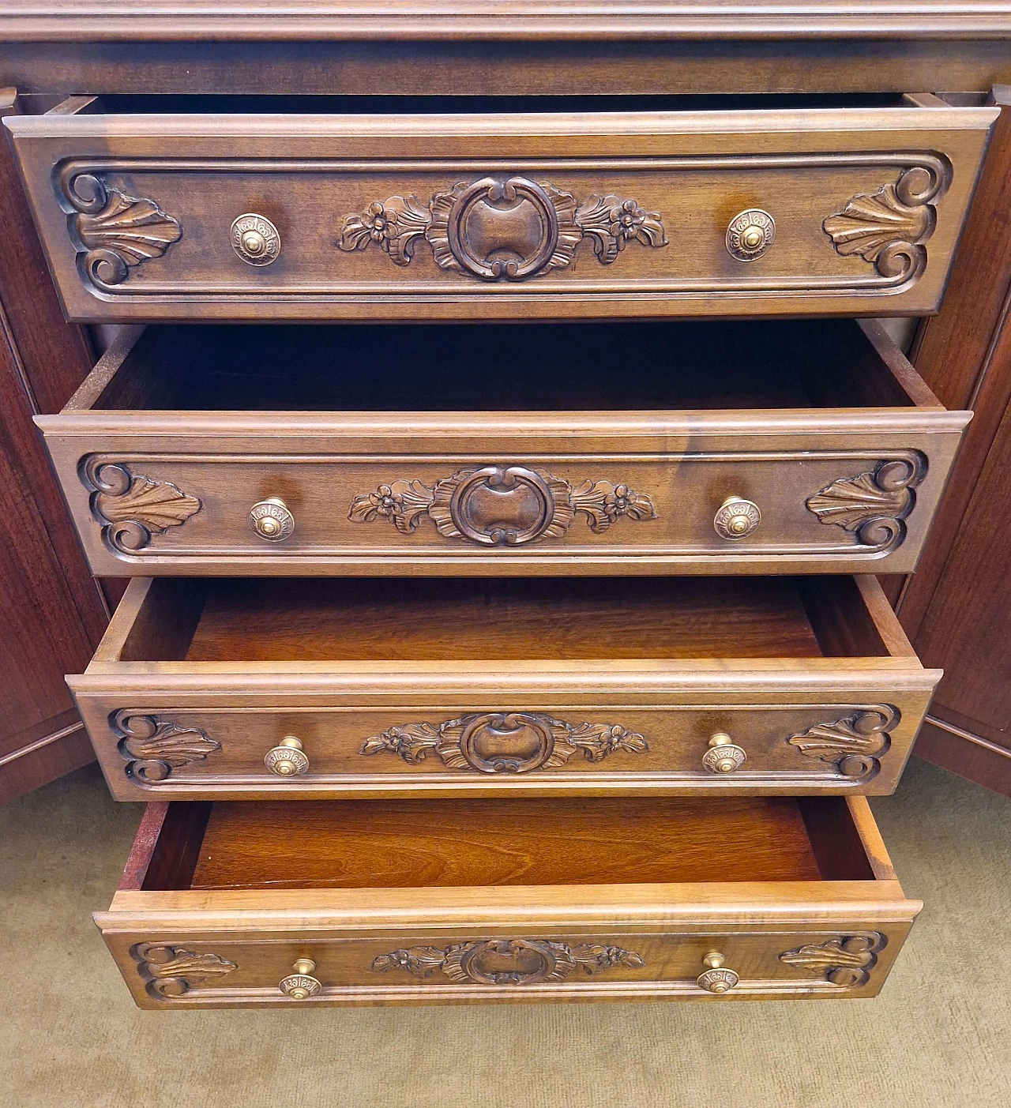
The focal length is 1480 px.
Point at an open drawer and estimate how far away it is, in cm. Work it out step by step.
Position in the image: (502, 453)
Edge pixels: (50, 453), (955, 447)
Size in pixels = sqrt((955 - 50)**2 + (453 - 447)**2) = 905 px
Physical size ~ 58.5 cm
Depth = focal length * physical size / size in pixels = 1480 * 58.5 / 905 = 95.7 cm
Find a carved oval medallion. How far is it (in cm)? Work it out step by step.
Position in the image: (503, 228)
Edge pixels: (447, 230), (558, 226)
Size in pixels = sqrt((558 - 447)**2 + (230 - 226)**2) = 111 px
Physical size ~ 6.7 cm
Depth = focal length * physical size / size in pixels = 1480 * 6.7 / 111 = 89.3 cm
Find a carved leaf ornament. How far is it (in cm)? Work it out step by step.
Position in the image: (502, 227)
Edge pixels: (340, 231), (662, 227)
Size in pixels = sqrt((662 - 340)**2 + (231 - 227)**2) = 322 px
Physical size ~ 19.3 cm
Depth = focal length * physical size / size in pixels = 1480 * 19.3 / 322 = 88.7 cm
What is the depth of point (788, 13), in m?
0.876
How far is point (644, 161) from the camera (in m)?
0.871
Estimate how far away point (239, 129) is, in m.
0.857
